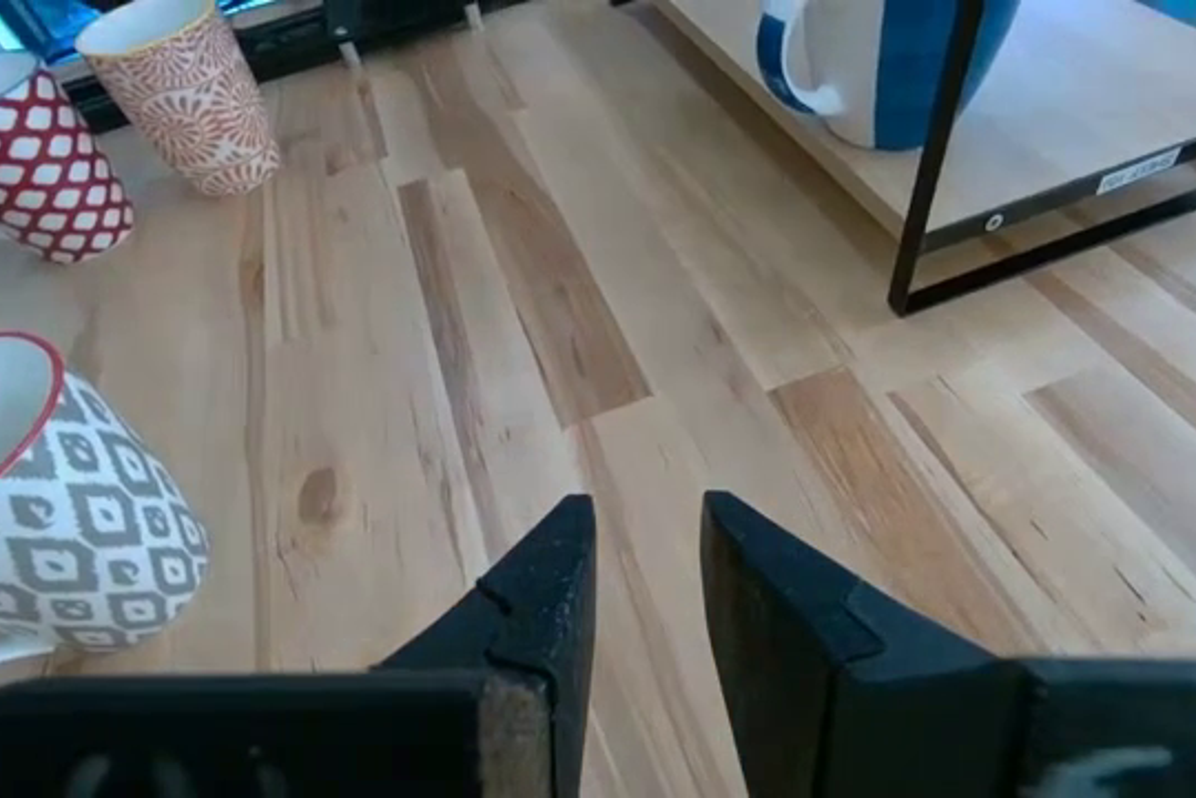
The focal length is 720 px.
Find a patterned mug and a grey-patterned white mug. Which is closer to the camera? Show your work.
Patterned mug: pixel (158, 47), depth ≈ 40.3 cm
Grey-patterned white mug: pixel (34, 533), depth ≈ 21.8 cm
Compare the depths: 21.8 < 40.3
Answer: grey-patterned white mug
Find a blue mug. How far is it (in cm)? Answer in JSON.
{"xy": [875, 41], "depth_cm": 27.8}
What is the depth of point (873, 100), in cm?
30.2
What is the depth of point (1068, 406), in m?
0.280
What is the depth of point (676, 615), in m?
0.254
